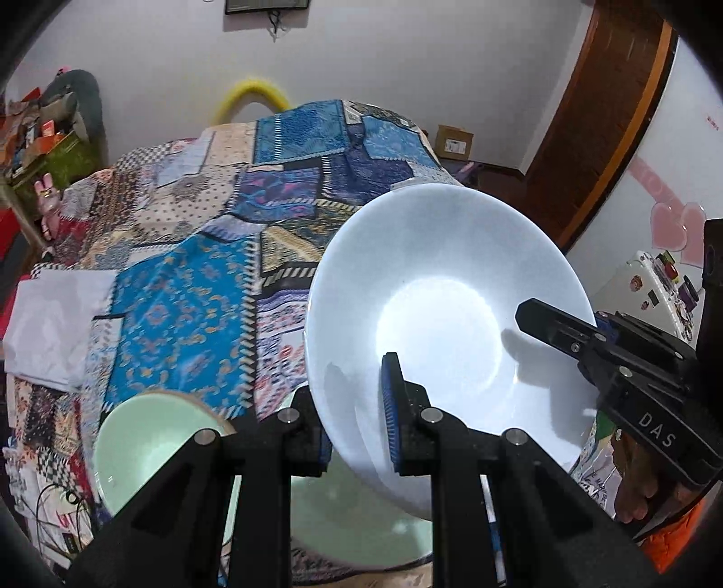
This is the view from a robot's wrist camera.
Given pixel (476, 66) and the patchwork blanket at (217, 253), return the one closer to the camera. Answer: the patchwork blanket at (217, 253)
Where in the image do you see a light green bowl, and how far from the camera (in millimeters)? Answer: (149, 448), 176mm
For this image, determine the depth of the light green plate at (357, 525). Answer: roughly 171mm
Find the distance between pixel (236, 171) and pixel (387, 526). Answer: roughly 706mm
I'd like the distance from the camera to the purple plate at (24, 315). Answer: I don't see the purple plate anywhere in the frame.
